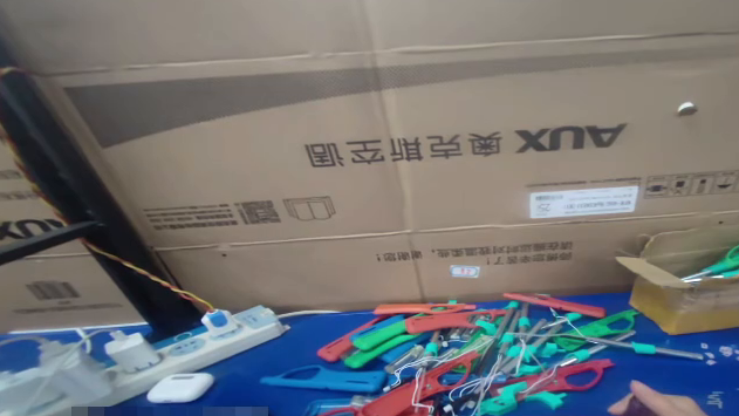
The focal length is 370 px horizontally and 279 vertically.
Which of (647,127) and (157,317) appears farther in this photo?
(157,317)

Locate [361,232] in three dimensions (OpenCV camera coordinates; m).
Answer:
(-0.006, 0.047, 0.541)

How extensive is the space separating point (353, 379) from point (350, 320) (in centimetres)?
14.8

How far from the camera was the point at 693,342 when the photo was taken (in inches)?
14.05

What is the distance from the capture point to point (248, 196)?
548 millimetres

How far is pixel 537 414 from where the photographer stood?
0.309m

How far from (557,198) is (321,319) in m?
0.421

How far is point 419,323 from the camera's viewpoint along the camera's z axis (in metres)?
0.479

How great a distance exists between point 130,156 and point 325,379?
0.419m

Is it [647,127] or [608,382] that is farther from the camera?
[647,127]

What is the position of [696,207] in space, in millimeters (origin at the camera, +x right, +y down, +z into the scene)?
(443, -8, 427)

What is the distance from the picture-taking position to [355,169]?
0.501 m

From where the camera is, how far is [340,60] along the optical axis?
0.456 metres

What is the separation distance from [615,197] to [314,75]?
1.333 feet

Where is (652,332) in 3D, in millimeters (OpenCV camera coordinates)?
(364, 211, 390)

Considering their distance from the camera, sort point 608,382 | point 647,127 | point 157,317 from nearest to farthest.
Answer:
1. point 608,382
2. point 647,127
3. point 157,317

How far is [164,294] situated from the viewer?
25.07 inches

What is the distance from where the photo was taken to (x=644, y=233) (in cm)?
45.8

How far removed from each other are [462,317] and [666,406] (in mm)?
328

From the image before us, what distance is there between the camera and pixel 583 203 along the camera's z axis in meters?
0.456

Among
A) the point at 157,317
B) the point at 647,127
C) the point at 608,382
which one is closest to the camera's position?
the point at 608,382

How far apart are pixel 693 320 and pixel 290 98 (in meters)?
0.593
